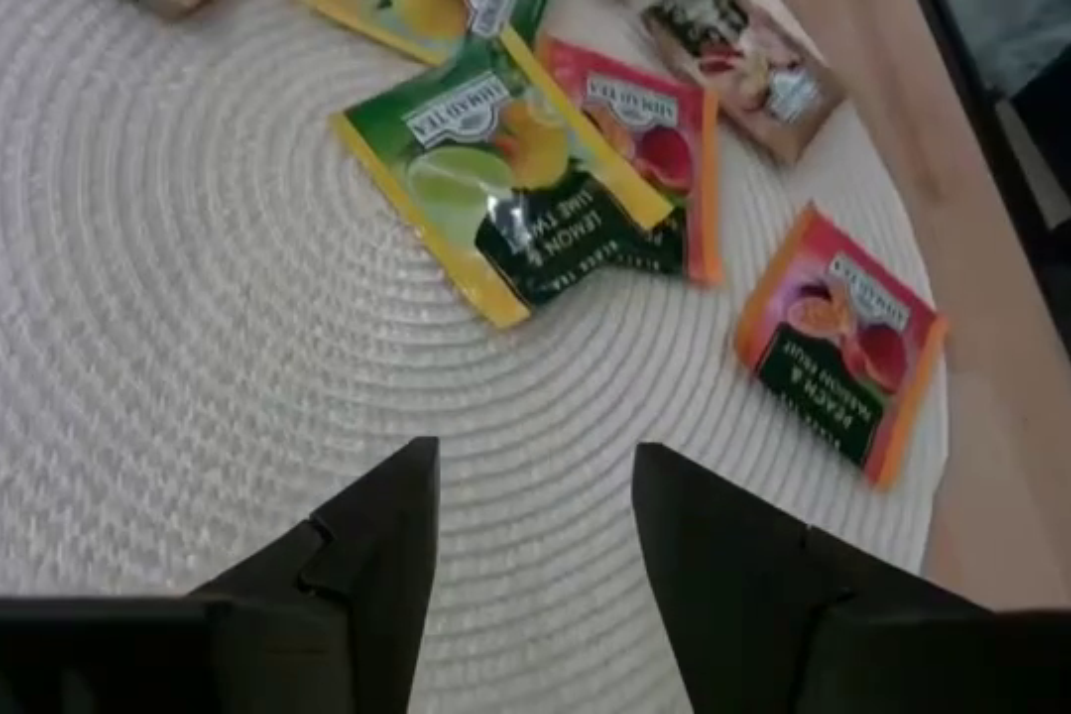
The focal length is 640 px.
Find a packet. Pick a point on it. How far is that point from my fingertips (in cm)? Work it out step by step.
Where the fingertips would meet: at (552, 474), depth ≈ 11.0 cm
Packet: at (837, 334), depth ≈ 20.5 cm
Forward = object depth − fingertip depth = 20.5 − 11.0 = 9.5 cm
Right of the fingertips ≈ 10.1 cm
Down from the fingertips ≈ -2.8 cm
Total distance = √(forward² + right² + down²) = √(9.5² + 10.1² + (-2.8)²) = 14.1 cm
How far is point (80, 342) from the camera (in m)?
0.136
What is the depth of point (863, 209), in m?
0.234
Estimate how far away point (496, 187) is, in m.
0.179
